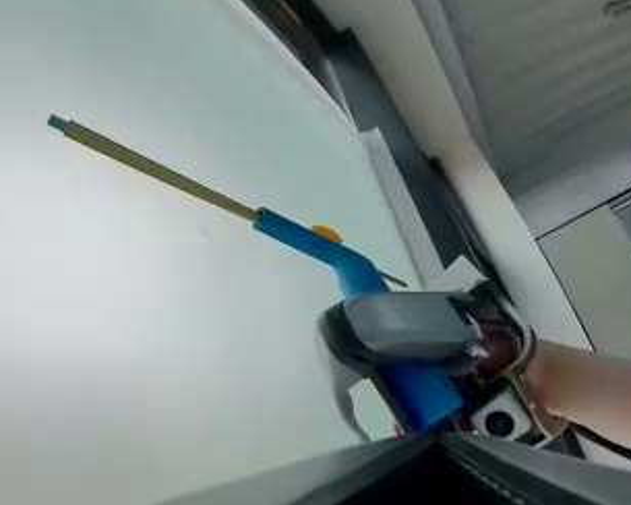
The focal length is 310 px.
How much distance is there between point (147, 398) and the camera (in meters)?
0.14

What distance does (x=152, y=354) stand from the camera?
156 mm

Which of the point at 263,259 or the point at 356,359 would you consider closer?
the point at 356,359

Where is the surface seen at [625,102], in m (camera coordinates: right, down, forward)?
(2.461, -1.405, 1.644)

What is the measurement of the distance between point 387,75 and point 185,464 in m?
1.38

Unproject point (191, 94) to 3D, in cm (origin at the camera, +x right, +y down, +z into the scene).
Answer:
(-12.3, -14.6, 29.2)

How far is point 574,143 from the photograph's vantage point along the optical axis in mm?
2050

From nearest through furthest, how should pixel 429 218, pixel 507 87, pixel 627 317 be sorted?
pixel 429 218
pixel 627 317
pixel 507 87

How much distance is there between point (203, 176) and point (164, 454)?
0.632 feet

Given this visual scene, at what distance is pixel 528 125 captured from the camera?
1840 mm

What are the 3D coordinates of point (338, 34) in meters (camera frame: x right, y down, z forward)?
(0.032, -0.775, 1.023)

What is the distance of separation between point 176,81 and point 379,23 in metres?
1.04

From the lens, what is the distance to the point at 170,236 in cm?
20.3

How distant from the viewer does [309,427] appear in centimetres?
19.9

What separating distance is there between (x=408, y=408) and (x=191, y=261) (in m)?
0.16

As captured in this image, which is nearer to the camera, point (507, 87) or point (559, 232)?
point (559, 232)

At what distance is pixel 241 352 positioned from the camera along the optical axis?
198mm

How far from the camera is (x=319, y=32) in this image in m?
1.00

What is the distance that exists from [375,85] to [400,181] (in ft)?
1.22

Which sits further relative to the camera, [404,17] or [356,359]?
[404,17]

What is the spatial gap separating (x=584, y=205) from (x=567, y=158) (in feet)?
1.63

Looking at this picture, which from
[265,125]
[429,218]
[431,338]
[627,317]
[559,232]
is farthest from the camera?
[559,232]

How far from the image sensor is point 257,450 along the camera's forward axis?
0.16 metres
